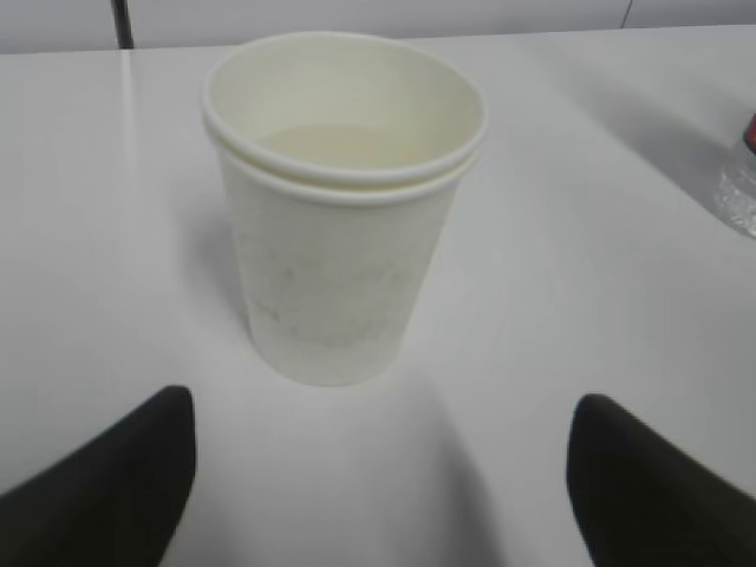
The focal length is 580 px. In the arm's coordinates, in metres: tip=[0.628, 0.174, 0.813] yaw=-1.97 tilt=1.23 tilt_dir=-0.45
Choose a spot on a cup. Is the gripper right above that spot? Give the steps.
Cup: at (347, 136)
Spot straight below the gripper: (361, 513)
Offset right in the image ≈ -0.014 m
Offset up in the image ≈ 0.088 m
Image right, in the arm's axes = (cos(yaw), sin(yaw)) = (cos(-1.97), sin(-1.97)) = (-0.389, -0.921)
Image up, in the arm's axes = (-sin(yaw), cos(yaw)) = (0.921, -0.389)
Move = offset right · image right + offset up · image up = -0.014 · (-0.389, -0.921) + 0.088 · (0.921, -0.389) = (0.086, -0.021) m
Goal = tip + move = (0.628, 0.174) + (0.086, -0.021) = (0.714, 0.153) m
Length of the move = √(0.086² + (-0.021)²) = 0.089 m
Lined up (within 0.02 m)? 0.089 ≥ 0.02, so no
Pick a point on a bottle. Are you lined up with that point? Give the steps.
Bottle: at (736, 194)
Spot straight below the gripper: (361, 513)
Offset right in the image ≈ 0.166 m
Offset up in the image ≈ 0.156 m
Image right, in the arm's axes = (cos(yaw), sin(yaw)) = (cos(-1.97), sin(-1.97)) = (-0.389, -0.921)
Image up, in the arm's axes = (-sin(yaw), cos(yaw)) = (0.921, -0.389)
Move = offset right · image right + offset up · image up = 0.166 · (-0.389, -0.921) + 0.156 · (0.921, -0.389) = (0.079, -0.214) m
Goal = tip + move = (0.628, 0.174) + (0.079, -0.214) = (0.707, -0.040) m
Length of the move = √(0.079² + (-0.214)²) = 0.228 m
Lined up (within 0.02 m)? 0.228 ≥ 0.02, so no
